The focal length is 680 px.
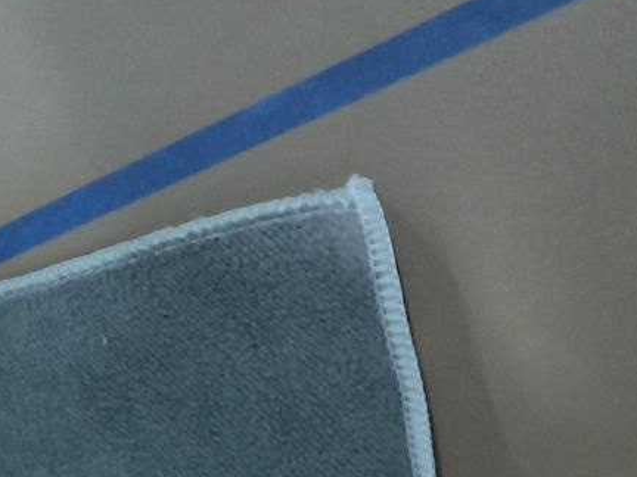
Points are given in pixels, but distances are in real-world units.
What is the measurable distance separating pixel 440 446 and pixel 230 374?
55 millimetres

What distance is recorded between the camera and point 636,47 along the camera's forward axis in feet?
0.46

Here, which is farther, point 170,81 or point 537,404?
point 170,81

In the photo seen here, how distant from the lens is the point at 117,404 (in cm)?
18.7

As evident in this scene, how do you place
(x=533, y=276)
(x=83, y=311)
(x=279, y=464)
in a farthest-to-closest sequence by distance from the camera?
1. (x=83, y=311)
2. (x=279, y=464)
3. (x=533, y=276)

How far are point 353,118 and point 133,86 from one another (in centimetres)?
6.4

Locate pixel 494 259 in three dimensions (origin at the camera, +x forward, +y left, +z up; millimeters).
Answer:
(152, -40, -5)

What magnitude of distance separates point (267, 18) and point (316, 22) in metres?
0.01

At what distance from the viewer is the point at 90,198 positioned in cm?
19.3

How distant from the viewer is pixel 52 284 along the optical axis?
7.62 inches

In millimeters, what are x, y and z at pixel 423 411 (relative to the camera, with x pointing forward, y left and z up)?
(156, -24, -40)

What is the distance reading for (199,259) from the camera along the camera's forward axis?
0.17 meters

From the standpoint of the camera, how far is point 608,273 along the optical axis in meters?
0.14

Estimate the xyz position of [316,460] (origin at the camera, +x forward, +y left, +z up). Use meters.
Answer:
(0.166, 0.000, -0.054)

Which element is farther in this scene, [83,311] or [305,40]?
[83,311]

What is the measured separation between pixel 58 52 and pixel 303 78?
7.6 centimetres

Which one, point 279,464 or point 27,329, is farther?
point 27,329

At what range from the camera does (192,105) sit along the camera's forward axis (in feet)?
0.59

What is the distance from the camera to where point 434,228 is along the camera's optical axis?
0.16 m

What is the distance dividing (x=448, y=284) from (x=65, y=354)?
109 mm

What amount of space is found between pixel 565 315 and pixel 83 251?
0.13 m

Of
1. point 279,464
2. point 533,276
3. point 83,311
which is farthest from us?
point 83,311

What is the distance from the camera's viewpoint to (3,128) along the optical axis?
0.667ft
